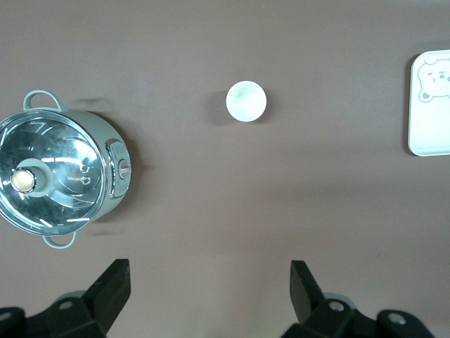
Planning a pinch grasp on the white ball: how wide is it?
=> Approximately 0.078 m.
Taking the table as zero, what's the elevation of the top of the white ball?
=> Approximately 0.072 m.
